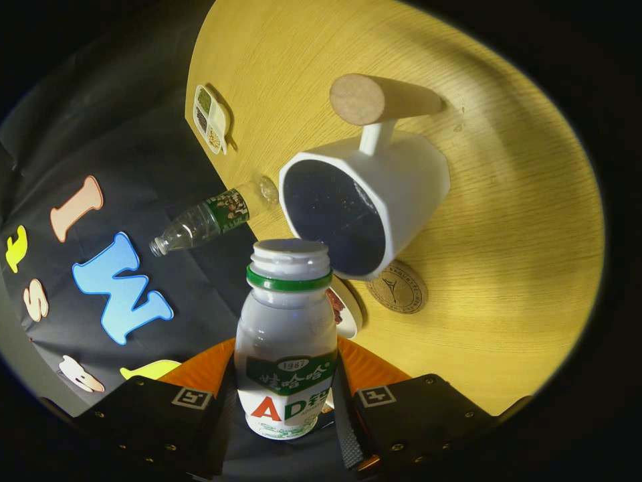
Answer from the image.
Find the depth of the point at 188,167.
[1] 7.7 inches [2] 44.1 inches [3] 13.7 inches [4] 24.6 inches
[4] 24.6 inches
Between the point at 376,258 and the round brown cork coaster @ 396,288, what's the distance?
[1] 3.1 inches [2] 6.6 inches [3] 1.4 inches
[2] 6.6 inches
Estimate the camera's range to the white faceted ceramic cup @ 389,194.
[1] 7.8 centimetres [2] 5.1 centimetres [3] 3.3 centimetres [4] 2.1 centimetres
[1] 7.8 centimetres
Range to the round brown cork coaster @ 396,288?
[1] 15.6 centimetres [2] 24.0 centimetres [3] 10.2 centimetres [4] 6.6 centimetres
[2] 24.0 centimetres
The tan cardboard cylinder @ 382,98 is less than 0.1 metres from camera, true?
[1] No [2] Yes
[2] Yes
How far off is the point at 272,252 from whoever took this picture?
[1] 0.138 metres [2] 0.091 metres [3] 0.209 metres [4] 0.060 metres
[2] 0.091 metres
